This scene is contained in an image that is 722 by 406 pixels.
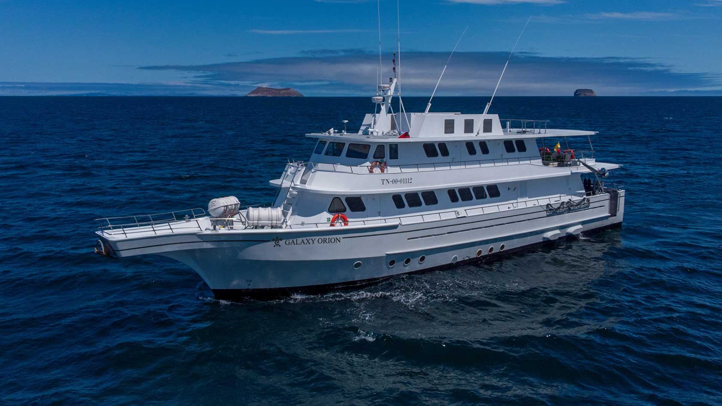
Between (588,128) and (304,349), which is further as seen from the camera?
(588,128)

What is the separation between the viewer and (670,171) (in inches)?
1561

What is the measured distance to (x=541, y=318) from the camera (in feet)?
54.8

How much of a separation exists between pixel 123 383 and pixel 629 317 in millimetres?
15860

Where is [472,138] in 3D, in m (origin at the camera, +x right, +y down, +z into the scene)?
(4.66, -2.69, 20.66)

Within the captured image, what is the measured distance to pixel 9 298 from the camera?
17.5m

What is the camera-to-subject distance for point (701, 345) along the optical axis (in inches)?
593

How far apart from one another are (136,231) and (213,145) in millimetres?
40180

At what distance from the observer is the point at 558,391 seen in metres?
12.9

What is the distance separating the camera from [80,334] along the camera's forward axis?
49.7 feet

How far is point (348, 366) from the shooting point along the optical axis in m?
13.9

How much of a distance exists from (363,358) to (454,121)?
1094cm

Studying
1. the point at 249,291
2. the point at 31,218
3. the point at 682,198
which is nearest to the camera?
the point at 249,291

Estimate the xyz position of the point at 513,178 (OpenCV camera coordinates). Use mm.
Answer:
(6625, -1048, 21540)

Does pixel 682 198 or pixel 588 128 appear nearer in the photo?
pixel 682 198

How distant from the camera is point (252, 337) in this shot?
1520 centimetres

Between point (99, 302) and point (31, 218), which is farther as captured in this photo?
point (31, 218)

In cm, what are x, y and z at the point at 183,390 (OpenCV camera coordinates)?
(-460, 484, 1264)

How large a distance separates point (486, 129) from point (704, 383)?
12252 mm

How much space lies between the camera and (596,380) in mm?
13393

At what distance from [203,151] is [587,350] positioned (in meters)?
43.1

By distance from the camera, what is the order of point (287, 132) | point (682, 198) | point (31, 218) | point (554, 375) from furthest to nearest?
point (287, 132)
point (682, 198)
point (31, 218)
point (554, 375)

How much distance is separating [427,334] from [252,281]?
6.25 metres
